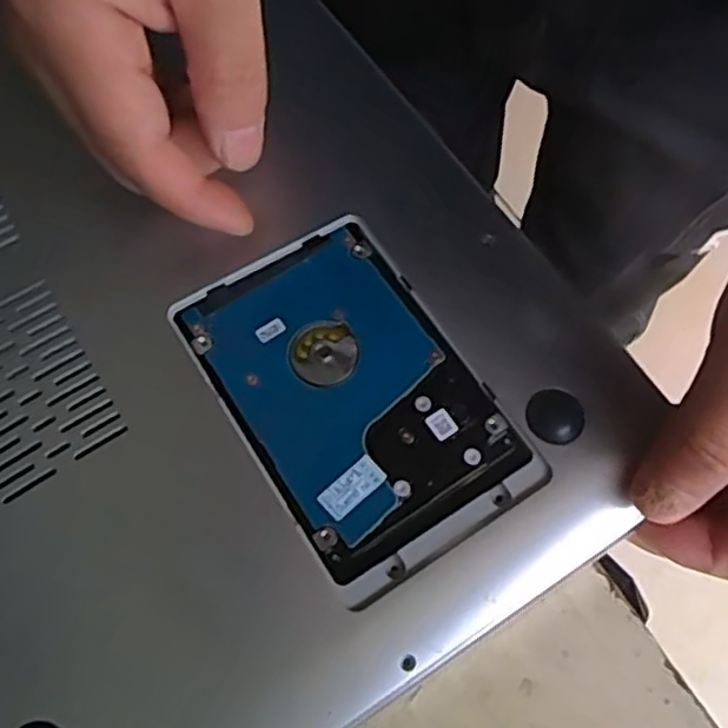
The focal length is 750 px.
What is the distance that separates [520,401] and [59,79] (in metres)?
0.163

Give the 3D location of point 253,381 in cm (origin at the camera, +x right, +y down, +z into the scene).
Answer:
(-3.5, 0.5, 24.1)

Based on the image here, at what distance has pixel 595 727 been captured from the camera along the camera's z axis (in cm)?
21.8

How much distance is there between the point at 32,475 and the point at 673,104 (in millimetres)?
398

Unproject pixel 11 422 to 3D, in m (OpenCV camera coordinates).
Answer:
(-0.107, 0.018, 0.228)

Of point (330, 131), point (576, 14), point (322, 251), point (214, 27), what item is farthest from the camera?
point (576, 14)

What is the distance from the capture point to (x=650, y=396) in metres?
0.240

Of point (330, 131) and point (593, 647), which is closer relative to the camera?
point (593, 647)

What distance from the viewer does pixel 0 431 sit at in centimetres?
22.7

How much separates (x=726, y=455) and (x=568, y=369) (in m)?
0.056

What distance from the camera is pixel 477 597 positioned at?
214mm

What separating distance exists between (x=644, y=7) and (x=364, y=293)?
256 mm

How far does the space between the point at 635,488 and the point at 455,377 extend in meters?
0.063

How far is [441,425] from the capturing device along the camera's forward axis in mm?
234

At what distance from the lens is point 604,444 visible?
0.753ft

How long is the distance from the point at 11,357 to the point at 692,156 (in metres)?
0.415

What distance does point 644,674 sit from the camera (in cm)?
22.4

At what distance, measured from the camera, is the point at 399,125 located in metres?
0.285

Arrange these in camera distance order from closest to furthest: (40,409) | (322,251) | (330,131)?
(40,409)
(322,251)
(330,131)

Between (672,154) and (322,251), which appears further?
(672,154)

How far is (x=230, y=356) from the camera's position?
0.244 meters

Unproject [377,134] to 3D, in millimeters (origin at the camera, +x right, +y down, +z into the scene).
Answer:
(5, -87, 283)

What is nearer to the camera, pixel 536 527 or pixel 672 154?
pixel 536 527
